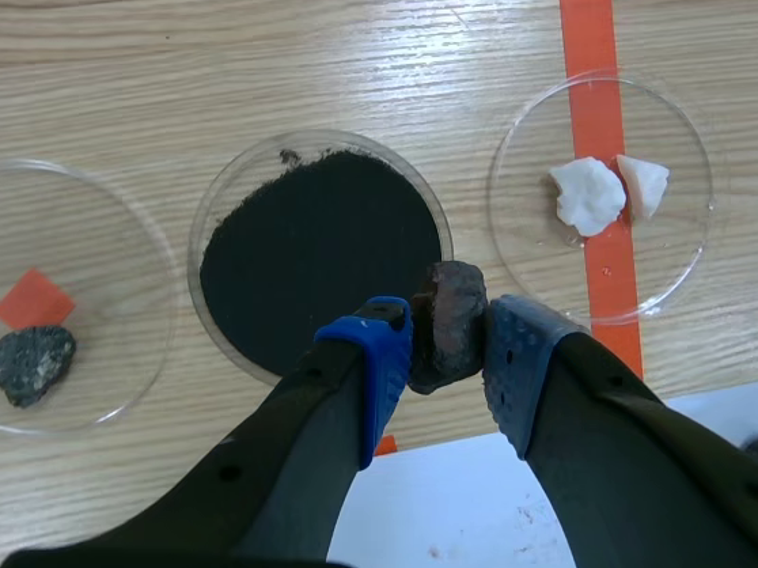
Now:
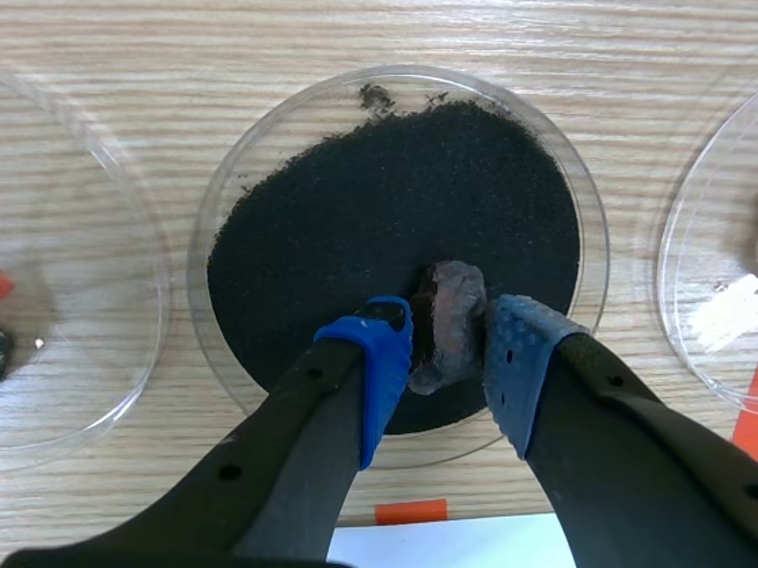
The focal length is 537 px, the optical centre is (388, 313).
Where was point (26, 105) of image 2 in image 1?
[86, 190]
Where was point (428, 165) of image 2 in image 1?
[328, 189]
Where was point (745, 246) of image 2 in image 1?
[546, 212]
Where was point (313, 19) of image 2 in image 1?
[247, 119]
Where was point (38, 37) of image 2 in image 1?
[93, 151]
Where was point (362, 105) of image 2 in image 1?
[282, 161]
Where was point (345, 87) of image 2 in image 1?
[271, 152]
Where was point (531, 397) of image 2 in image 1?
on the gripper
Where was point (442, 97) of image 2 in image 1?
[328, 150]
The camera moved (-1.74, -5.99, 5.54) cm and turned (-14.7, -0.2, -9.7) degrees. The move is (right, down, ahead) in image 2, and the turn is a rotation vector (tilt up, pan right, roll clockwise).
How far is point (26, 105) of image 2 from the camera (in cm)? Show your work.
Match in image 1: (86, 190)
Lens distortion: small
With the camera's turn undone = (86, 190) rotated by (14.7, 0.2, 9.7) degrees = (95, -24)
Parallax in y = -24 - 105 = -129 px
Pixels from centre = -24 - 313 = -337 px
Depth = (focal length · move down - pixels from centre · move ahead) / parallax = (537 · (-5.99) - (-337) · 5.54) / (-129) = (-3216.63 - (-1866.98)) / (-129) = -1349.65 / (-129) = 10.5 cm
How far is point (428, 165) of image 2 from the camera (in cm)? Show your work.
Match in image 1: (328, 189)
Lens distortion: small
With the camera's turn undone = (328, 189) rotated by (14.7, 0.2, 9.7) degrees = (360, 22)
Parallax in y = 22 - 165 = -143 px
Pixels from centre = 22 - 313 = -291 px
Depth = (focal length · move down - pixels from centre · move ahead) / parallax = (537 · (-5.99) - (-291) · 5.54) / (-143) = (-3216.63 - (-1612.14)) / (-143) = -1604.49 / (-143) = 11.2 cm
